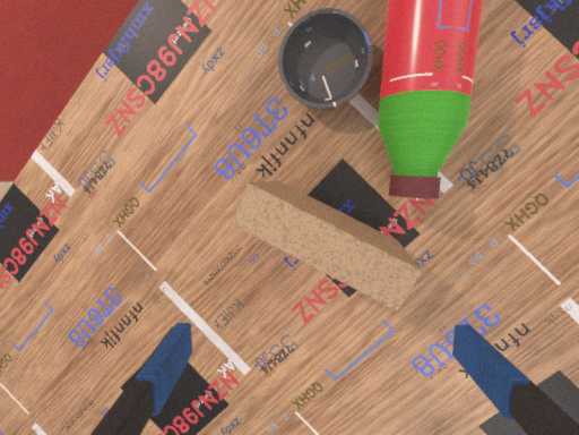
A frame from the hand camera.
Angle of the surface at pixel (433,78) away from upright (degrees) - 88 deg
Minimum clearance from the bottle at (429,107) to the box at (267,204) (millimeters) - 26 millimetres
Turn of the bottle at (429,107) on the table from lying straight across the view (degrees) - 87 deg
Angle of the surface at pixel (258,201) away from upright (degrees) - 90 deg
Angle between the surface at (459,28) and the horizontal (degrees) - 22 deg
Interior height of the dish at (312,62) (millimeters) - 18 millimetres
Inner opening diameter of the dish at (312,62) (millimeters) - 56 millimetres
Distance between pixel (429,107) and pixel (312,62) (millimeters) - 94 millimetres
